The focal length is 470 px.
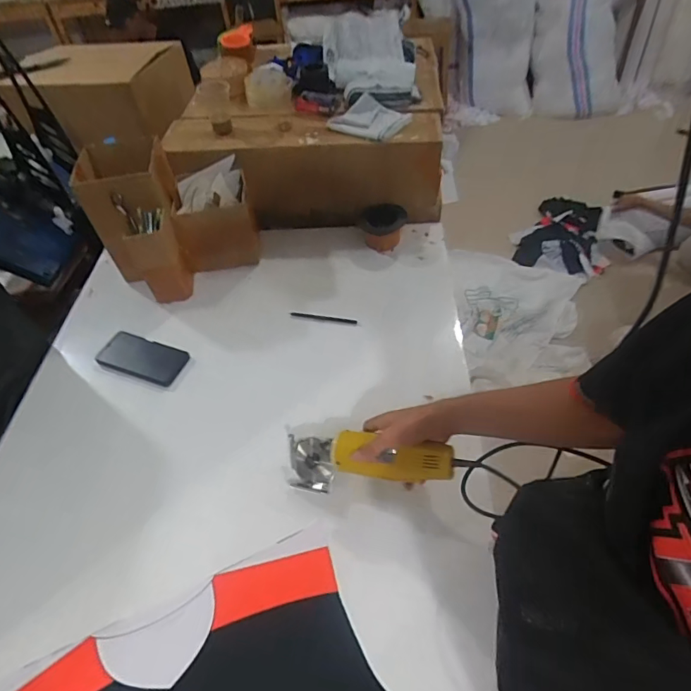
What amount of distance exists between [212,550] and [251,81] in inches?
40.34

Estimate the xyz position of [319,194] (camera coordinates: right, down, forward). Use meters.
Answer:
(-0.059, -0.338, 1.065)

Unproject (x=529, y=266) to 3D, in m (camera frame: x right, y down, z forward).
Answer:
(0.824, -0.355, 2.116)

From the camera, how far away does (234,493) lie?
28.11 inches

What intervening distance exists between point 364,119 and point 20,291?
92.1cm

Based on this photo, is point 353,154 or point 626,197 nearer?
point 353,154

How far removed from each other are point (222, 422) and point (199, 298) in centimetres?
29.6

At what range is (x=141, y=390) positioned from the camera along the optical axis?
835 millimetres

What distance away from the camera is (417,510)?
67.5 cm

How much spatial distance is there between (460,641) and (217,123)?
1072 mm

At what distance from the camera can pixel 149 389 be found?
0.84 metres

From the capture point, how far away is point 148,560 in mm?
654

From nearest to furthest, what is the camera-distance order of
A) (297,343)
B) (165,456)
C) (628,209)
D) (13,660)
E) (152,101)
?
(13,660) < (165,456) < (297,343) < (152,101) < (628,209)

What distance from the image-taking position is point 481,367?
5.722 ft

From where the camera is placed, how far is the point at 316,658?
1.891 ft

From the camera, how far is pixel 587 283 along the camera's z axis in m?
2.01

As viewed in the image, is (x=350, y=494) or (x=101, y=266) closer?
(x=350, y=494)

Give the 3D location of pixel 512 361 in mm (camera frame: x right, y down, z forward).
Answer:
(630, 60, 1780)

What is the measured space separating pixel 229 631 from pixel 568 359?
5.216 ft

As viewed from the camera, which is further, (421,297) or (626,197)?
(626,197)

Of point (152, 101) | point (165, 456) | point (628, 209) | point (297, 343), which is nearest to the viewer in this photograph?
point (165, 456)

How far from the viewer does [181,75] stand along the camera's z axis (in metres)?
1.44

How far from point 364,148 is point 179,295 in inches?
18.71
